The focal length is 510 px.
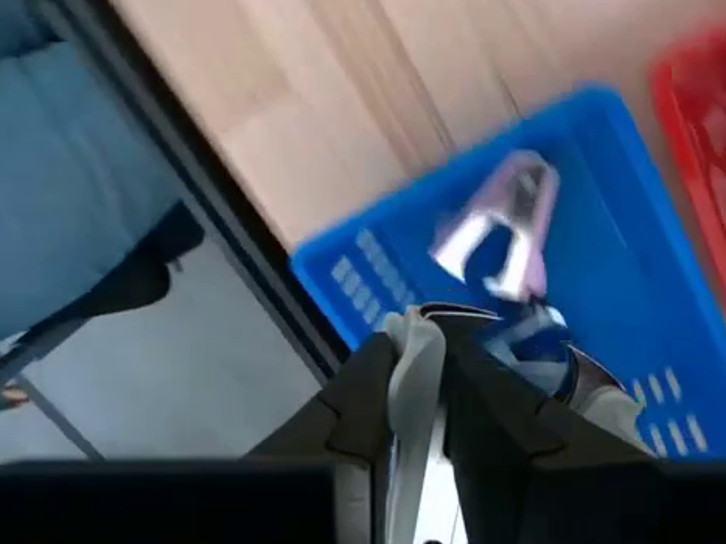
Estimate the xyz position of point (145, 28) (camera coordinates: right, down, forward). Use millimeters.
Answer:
(-93, -104, 216)

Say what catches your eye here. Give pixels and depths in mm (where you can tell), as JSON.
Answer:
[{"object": "chrome-and-lilac stapler remover", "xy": [516, 195], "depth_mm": 181}, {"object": "blue basket", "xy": [607, 163]}]

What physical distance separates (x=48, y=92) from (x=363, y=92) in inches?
14.70

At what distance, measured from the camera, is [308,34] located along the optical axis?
202 millimetres

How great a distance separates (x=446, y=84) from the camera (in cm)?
19.8

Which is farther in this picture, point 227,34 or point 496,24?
point 227,34

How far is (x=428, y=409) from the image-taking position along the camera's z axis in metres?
0.095

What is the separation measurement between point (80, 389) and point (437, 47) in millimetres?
1885

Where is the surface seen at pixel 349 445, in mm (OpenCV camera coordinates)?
(-2, 21, 61)

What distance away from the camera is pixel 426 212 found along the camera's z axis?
215 mm

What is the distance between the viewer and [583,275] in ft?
0.713

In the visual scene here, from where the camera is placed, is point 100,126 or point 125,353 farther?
point 125,353

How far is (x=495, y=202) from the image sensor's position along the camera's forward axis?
7.21 inches

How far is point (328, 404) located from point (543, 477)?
0.098 ft

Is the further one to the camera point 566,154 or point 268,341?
point 268,341

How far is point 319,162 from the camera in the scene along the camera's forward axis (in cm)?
22.7

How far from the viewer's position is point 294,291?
0.262 metres

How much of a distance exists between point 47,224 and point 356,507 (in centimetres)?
54.1
